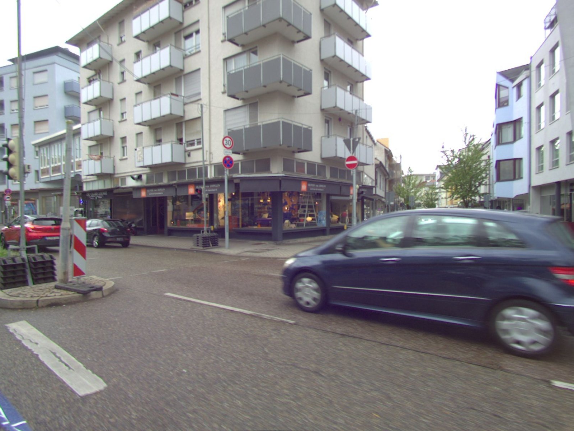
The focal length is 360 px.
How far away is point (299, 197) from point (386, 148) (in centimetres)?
2532

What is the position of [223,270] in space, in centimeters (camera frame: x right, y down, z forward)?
(-176, 149, 982)

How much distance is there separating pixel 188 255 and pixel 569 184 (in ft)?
78.5

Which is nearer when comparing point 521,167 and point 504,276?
point 504,276

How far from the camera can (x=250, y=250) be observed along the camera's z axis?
621 inches

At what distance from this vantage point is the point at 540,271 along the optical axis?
376cm

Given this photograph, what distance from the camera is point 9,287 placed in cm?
661

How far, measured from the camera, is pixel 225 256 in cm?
1458

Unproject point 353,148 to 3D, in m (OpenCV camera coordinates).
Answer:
(4.04, -3.99, 21.99)

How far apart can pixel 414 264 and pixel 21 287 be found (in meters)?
7.12

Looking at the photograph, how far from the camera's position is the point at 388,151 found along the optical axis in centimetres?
4574

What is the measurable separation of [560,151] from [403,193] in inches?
821

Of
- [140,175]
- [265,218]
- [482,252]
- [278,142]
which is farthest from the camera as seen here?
[140,175]

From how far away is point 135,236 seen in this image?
1729 centimetres

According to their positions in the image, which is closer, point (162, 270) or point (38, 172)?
point (162, 270)

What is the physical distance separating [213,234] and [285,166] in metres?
5.90

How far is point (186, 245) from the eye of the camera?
723 inches

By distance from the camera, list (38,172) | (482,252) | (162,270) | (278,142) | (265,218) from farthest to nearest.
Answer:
(38,172)
(265,218)
(278,142)
(162,270)
(482,252)

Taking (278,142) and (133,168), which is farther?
(133,168)

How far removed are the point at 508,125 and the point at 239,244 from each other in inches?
1145

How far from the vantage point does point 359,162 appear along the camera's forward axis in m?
15.7

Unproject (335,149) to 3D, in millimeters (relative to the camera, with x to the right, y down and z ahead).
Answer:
(2734, -3580, 20208)

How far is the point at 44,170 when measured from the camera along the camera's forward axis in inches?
1463
